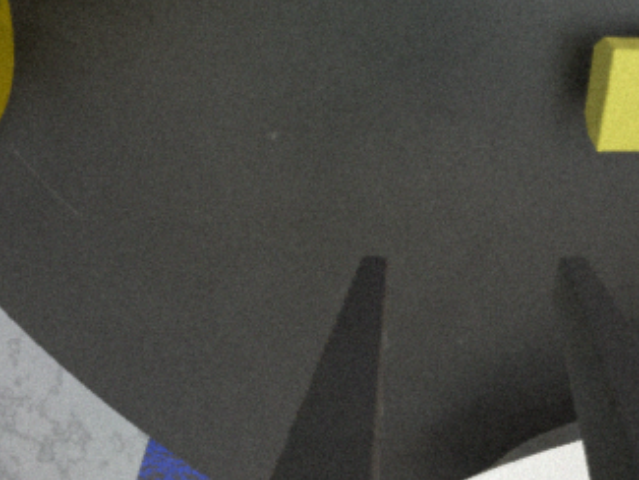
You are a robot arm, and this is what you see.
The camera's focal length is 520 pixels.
Camera distance of the spot at (523, 388)? Answer: 15.2 centimetres.
Relative to the camera, is the spot at (470, 209) nearer than the spot at (181, 319)? (yes/no) Answer: Yes.
Is the spot at (573, 205) less than 5.8 centimetres out from the lens? (yes/no) Answer: No.
Give me the range from the camera to the spot at (162, 423). Answer: 20.1 centimetres.
